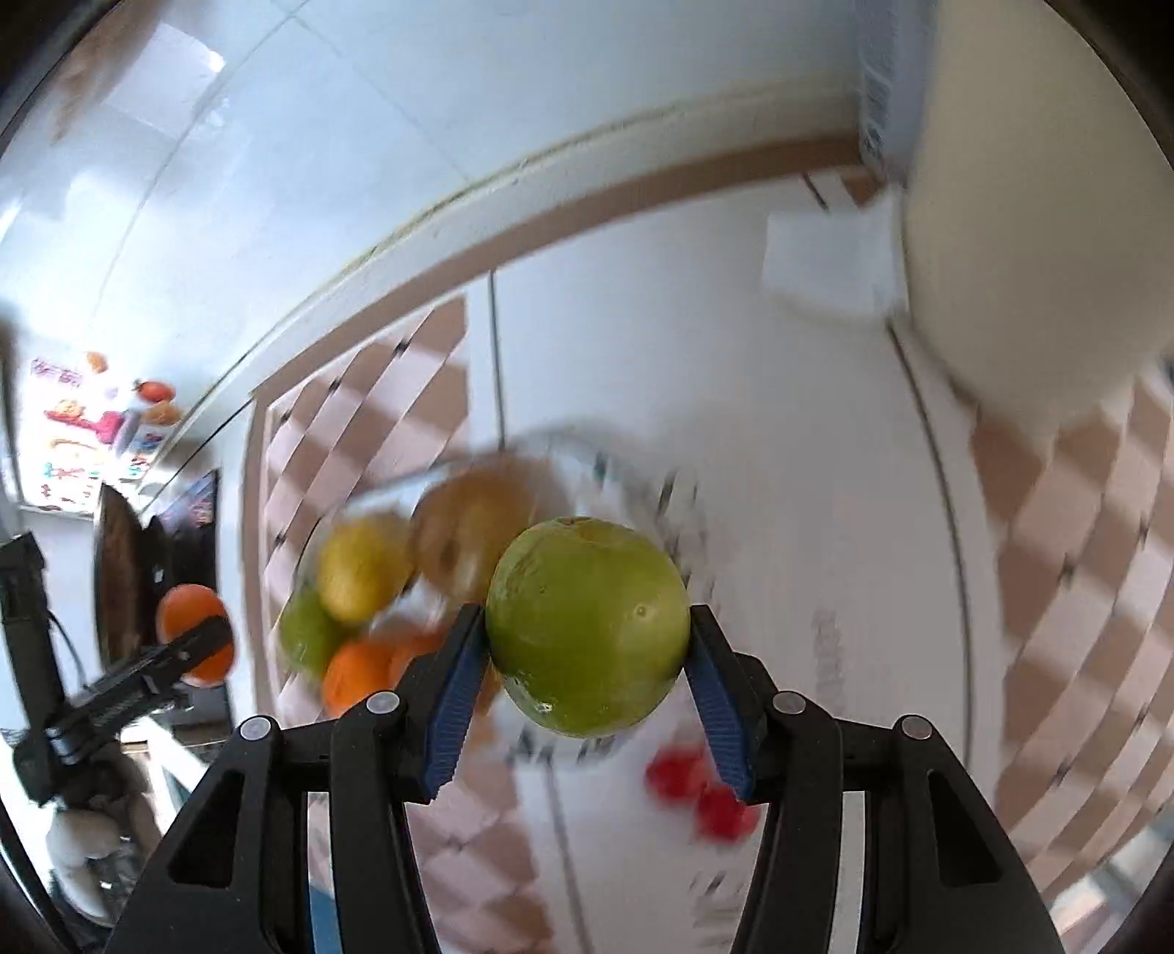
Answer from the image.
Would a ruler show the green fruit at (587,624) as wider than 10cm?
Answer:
no
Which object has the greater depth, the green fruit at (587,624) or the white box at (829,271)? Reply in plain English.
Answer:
It would be the white box.
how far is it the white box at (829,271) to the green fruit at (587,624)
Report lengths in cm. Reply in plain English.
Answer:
That's roughly 21.6cm.
